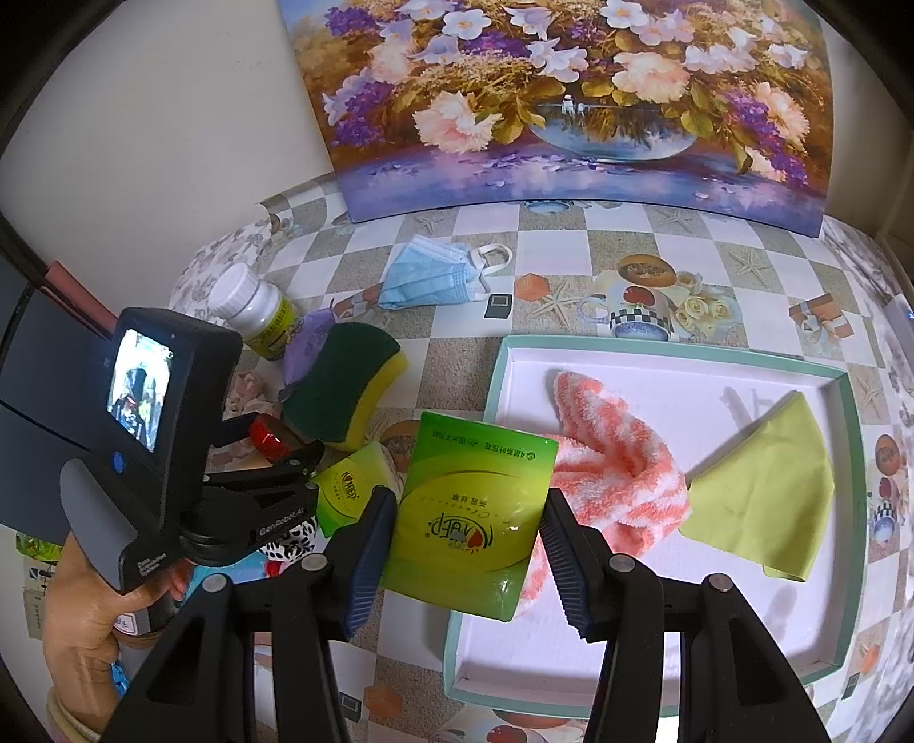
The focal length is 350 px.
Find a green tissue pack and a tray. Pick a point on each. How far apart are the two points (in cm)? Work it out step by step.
Green tissue pack: at (477, 480), depth: about 10.6 cm
Tray: at (531, 664), depth: about 16.8 cm
Offset in the image plane: about 14.0 cm
Depth offset = 16.8 - 10.6 = 6.2 cm
Total distance = sqrt(offset in the image plane^2 + depth offset^2) = sqrt(14.0^2 + 6.2^2) = 15.3 cm
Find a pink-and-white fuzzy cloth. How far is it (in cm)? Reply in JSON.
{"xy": [620, 480], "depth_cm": 15.4}
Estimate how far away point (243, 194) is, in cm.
44.8
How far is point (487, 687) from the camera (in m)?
0.164
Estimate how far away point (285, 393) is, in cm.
25.3
